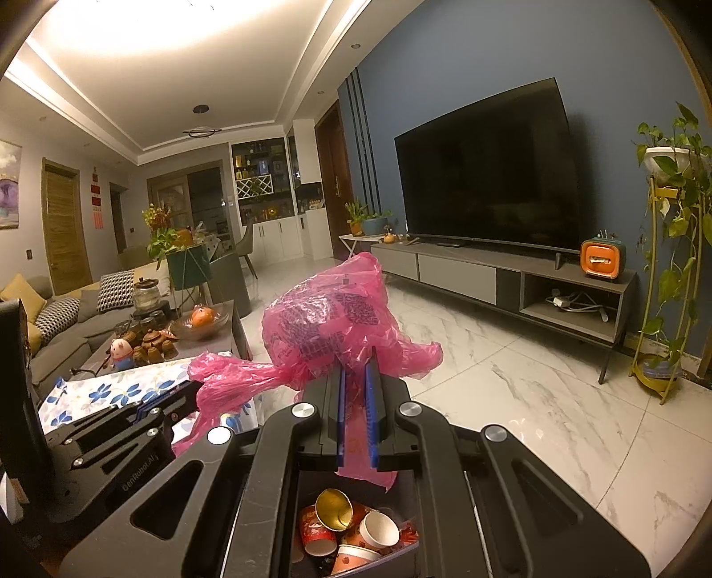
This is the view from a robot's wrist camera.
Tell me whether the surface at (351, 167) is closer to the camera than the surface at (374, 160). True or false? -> False.
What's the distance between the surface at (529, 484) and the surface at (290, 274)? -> 12.0 ft.
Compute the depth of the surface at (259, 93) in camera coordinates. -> 9.7 ft.
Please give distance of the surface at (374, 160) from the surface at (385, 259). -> 4.1 ft.
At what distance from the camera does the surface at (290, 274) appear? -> 11.8 ft.
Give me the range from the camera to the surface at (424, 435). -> 0.2 ft.
